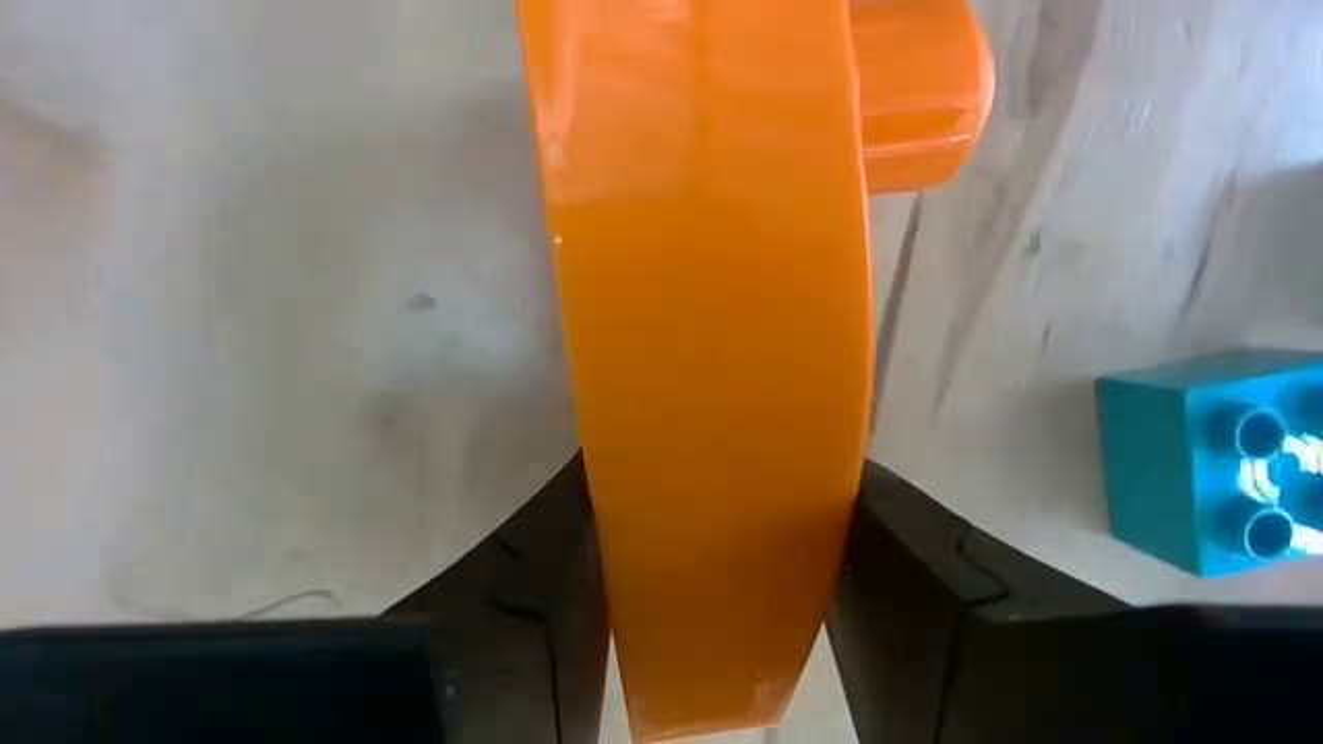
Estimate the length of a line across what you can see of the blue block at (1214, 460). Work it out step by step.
Physical size ≈ 3.8 cm
Edge pixels: (1208, 356), (1222, 575)
Size in pixels = √((1222 − 1208)² + (575 − 356)²) = 219 px
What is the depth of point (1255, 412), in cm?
10.4
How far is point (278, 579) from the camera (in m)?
0.114
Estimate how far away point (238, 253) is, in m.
0.109
